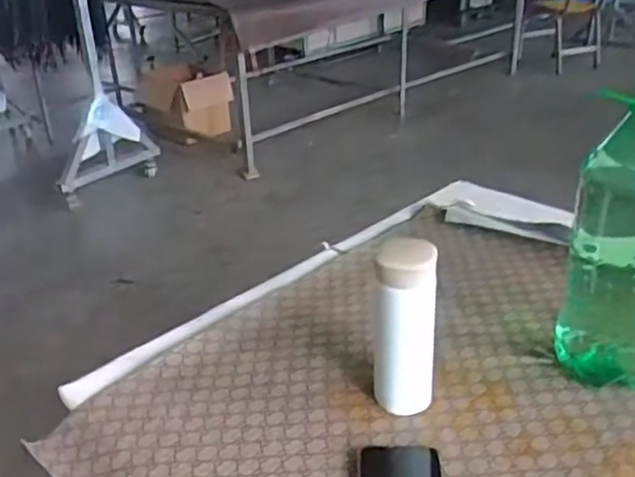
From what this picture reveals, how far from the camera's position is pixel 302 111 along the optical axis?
112.73 inches

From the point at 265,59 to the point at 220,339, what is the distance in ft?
7.309

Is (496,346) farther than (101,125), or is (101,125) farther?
(101,125)

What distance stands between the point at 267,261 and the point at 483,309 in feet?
4.633

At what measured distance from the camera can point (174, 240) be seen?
2.251m

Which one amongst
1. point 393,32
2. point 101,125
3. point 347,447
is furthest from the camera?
point 393,32

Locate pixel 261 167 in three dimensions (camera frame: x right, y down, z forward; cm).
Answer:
(-20.6, -26.3, 243.2)

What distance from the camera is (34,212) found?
2.327m

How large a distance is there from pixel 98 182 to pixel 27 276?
409 millimetres

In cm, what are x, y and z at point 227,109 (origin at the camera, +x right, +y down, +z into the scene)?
(-36.0, -51.1, 260.9)

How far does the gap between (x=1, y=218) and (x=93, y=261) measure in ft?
1.368

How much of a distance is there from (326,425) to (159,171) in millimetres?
1811

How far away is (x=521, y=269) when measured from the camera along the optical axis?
0.848 m

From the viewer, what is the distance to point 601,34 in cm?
249.3

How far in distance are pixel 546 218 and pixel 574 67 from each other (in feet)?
6.133

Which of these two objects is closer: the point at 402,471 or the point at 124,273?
the point at 402,471

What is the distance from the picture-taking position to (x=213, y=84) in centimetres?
258.8

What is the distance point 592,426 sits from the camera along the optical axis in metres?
0.620

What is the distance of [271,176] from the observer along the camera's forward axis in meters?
2.406

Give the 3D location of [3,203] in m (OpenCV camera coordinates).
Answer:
(-1.142, -0.129, 2.336)

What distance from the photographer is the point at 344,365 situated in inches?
28.36

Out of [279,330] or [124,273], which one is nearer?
[279,330]

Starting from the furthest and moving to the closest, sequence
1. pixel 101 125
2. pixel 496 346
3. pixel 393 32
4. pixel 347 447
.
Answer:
1. pixel 393 32
2. pixel 101 125
3. pixel 496 346
4. pixel 347 447
